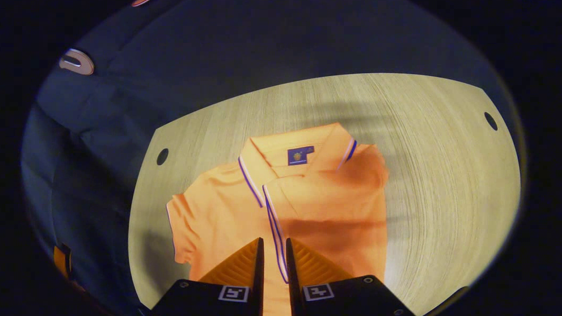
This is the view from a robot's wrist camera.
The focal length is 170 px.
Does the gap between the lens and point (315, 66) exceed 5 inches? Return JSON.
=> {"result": true}
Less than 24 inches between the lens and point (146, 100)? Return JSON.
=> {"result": true}
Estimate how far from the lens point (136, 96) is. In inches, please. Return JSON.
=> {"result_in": 11.7}
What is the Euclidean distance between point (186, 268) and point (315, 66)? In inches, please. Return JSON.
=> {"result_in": 19.9}
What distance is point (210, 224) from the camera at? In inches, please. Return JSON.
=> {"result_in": 9.4}
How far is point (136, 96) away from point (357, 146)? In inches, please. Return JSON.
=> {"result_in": 20.5}
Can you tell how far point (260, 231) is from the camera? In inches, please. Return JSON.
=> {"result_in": 8.1}
